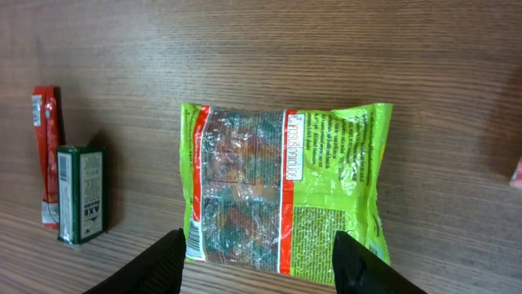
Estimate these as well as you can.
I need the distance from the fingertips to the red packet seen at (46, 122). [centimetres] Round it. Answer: 30 cm
